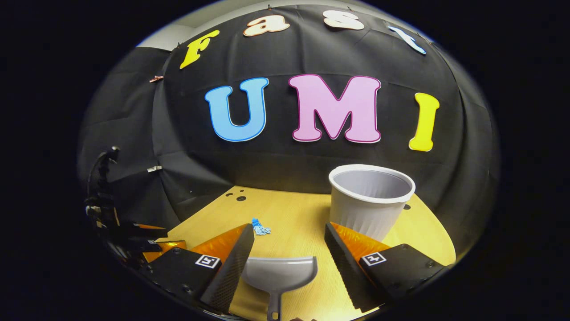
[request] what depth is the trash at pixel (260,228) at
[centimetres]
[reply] 43.8 cm from the camera.
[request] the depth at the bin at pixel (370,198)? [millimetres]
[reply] 216 mm, roughly.
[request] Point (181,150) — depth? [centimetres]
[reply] Close to 67.6 cm.
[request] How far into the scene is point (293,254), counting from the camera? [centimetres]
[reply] 33.6 cm from the camera.
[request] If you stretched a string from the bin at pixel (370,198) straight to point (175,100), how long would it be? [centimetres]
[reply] Best guess: 105.6 cm.
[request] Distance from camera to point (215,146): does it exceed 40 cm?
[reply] yes
